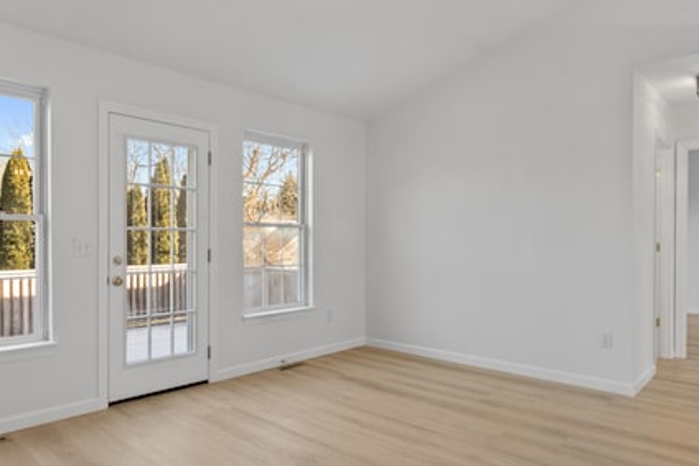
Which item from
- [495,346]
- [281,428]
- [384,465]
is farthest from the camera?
[495,346]

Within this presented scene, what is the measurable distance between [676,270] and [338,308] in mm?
3616

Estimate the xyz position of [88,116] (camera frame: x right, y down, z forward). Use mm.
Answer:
(-1904, -849, 3565)

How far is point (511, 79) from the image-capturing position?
4792 mm

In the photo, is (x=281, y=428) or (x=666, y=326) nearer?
(x=281, y=428)

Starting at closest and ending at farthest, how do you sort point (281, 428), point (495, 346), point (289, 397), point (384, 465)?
point (384, 465), point (281, 428), point (289, 397), point (495, 346)

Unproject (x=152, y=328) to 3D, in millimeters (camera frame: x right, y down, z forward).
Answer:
(-1589, 771, 3941)

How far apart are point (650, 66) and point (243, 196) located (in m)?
3.57

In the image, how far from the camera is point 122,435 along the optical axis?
312 centimetres

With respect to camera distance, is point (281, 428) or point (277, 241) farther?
point (277, 241)

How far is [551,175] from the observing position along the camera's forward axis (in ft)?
14.9

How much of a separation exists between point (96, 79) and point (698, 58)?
4.50m

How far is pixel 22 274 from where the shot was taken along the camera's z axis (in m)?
3.34

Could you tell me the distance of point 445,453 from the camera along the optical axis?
9.60 ft

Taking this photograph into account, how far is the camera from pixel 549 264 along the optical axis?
14.9 ft

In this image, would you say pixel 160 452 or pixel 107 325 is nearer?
pixel 160 452

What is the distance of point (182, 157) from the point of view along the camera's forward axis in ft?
13.8

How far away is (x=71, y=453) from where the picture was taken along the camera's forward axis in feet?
9.27

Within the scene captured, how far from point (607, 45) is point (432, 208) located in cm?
208

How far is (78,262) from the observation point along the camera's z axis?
11.4 feet

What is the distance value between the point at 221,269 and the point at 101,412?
4.90 ft

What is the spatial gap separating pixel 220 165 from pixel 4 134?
1649 mm

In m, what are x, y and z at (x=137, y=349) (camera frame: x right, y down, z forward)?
(-1.67, 0.92, 3.85)
